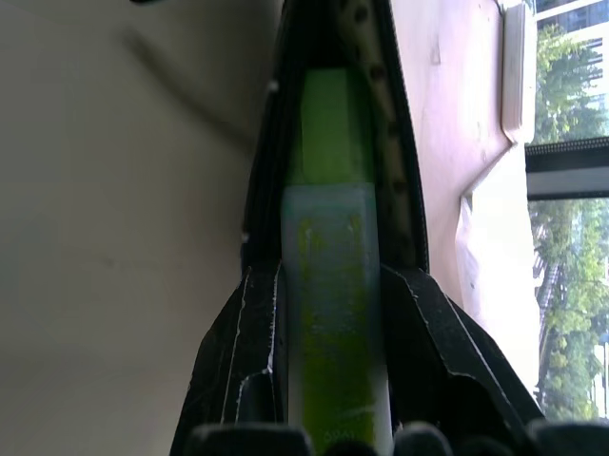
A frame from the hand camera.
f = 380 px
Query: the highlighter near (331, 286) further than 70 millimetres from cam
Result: yep
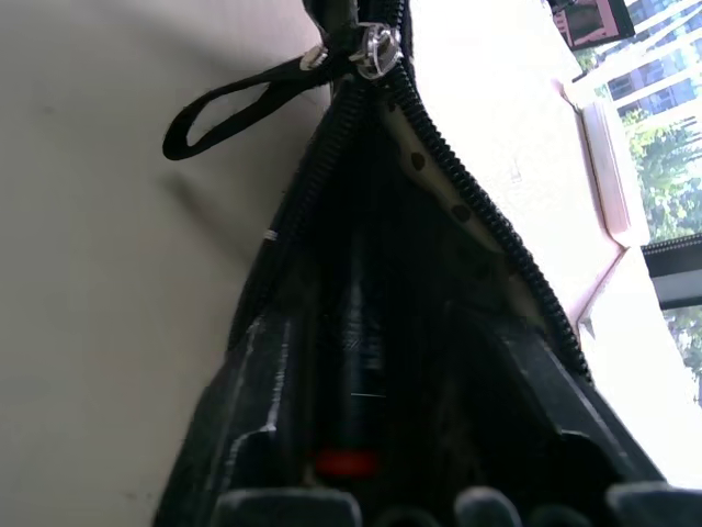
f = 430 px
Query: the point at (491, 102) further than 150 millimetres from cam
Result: yep
